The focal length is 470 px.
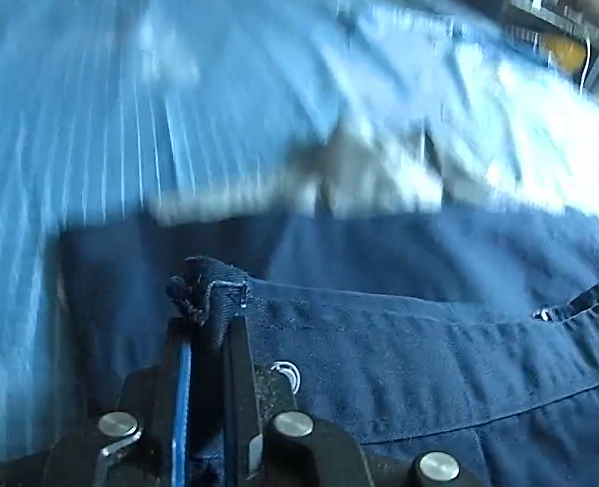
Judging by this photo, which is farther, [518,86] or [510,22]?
[510,22]

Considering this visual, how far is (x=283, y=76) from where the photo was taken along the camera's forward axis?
0.48 meters

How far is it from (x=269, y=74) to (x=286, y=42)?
11.4 cm

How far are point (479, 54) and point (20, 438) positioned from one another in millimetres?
894

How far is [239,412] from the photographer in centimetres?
8.4

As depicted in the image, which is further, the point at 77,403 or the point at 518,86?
the point at 518,86

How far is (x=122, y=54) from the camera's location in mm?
425

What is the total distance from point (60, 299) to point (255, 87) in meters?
0.30

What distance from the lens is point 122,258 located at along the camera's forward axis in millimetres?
239

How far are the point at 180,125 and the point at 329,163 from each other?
12.4 cm

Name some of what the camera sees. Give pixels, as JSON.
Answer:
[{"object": "dark navy cotton shorts", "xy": [477, 384]}]

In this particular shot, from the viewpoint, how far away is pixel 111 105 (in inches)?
13.97

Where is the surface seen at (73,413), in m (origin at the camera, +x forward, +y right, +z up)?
(0.176, -0.096, -0.077)

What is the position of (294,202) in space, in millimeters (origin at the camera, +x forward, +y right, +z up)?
(318, -3, 28)

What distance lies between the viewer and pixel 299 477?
73 mm

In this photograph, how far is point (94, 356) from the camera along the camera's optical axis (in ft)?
0.64

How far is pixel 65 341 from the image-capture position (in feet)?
0.66

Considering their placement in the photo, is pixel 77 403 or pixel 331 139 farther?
pixel 331 139
